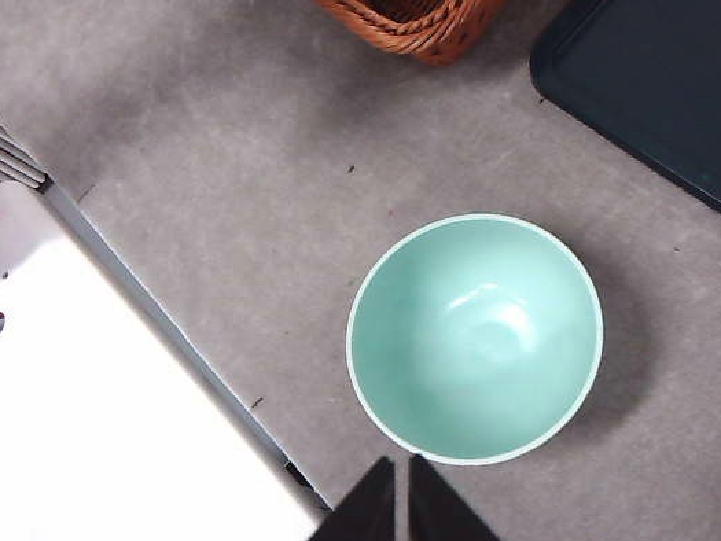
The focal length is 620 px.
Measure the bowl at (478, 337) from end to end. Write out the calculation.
True size ≈ 12.2 cm
Edge pixels: (346, 339), (603, 339)
Size in pixels = 603 - 346 = 257 px
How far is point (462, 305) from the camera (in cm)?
34.0
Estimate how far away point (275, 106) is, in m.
0.427
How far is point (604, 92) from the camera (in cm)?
35.2
